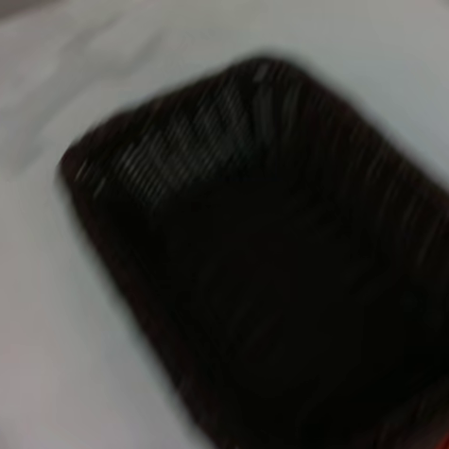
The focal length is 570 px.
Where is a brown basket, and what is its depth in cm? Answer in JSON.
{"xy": [292, 275], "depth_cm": 43.3}
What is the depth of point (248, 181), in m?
0.49
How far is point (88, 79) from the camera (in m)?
0.58
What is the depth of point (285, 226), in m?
0.46
